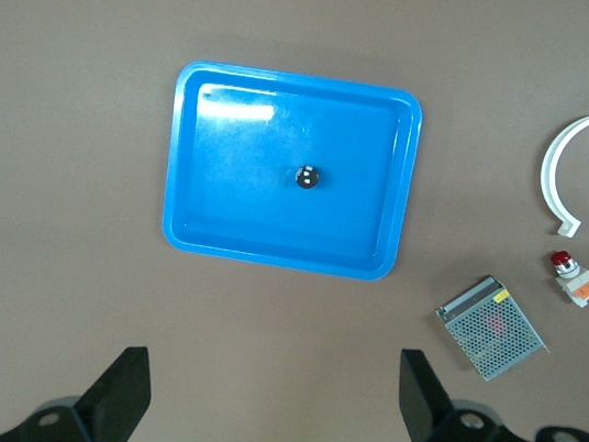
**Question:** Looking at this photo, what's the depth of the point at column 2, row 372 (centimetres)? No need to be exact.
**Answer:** 70 centimetres

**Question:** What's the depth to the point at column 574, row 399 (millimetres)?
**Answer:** 657 millimetres

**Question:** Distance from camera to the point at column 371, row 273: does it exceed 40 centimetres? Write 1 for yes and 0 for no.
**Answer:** 1

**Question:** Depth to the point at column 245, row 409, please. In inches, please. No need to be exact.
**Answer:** 27 inches

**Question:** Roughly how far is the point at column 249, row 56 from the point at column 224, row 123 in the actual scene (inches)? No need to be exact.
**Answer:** 4 inches

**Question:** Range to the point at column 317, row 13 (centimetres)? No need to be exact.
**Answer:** 57 centimetres

